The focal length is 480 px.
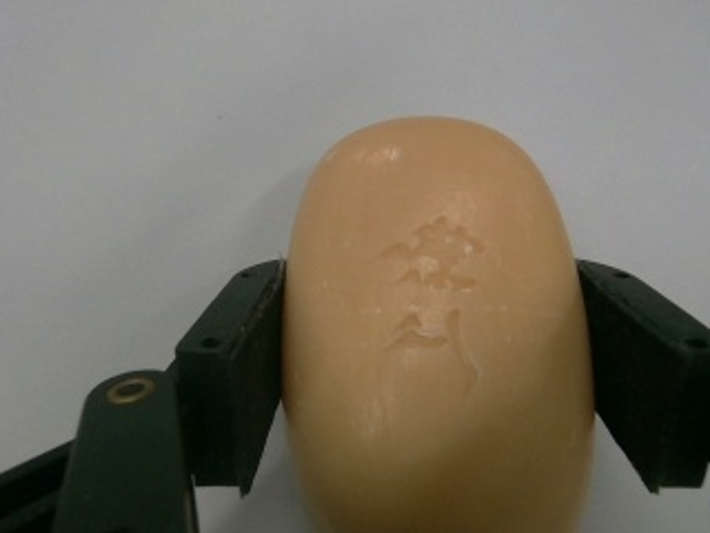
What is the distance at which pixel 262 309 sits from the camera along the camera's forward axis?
7.9 centimetres

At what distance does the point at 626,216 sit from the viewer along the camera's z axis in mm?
131

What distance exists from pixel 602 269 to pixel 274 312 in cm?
6.1

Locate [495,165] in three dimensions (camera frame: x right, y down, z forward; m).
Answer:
(0.025, -0.018, 0.084)

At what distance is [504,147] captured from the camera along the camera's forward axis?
3.45 inches

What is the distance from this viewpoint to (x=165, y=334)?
0.12m

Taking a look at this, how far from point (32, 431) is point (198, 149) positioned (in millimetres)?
84

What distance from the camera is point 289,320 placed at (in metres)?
0.08

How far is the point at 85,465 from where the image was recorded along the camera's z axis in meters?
0.05

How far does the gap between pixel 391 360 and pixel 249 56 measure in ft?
0.42

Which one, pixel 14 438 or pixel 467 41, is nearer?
pixel 14 438

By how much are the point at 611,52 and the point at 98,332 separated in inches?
6.92

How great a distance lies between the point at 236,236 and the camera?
133mm

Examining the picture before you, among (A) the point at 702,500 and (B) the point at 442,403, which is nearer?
(B) the point at 442,403

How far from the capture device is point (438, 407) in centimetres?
6.8

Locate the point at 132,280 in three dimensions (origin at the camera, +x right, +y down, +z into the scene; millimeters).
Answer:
(-59, 4, 129)

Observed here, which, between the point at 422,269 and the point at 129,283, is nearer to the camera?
the point at 422,269
